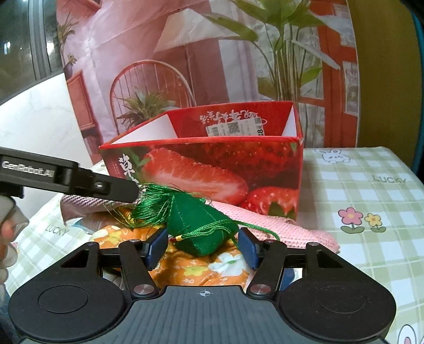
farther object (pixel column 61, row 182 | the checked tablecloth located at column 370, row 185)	The checked tablecloth located at column 370, row 185.
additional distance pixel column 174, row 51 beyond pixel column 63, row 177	0.39 m.
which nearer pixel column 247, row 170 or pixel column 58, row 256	Pixel column 247, row 170.
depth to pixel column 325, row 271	0.06 m.
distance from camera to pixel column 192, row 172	0.26 m.
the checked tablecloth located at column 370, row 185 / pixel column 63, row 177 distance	0.45 m.
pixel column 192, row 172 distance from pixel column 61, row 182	0.16 m.
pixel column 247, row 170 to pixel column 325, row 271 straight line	0.17 m.
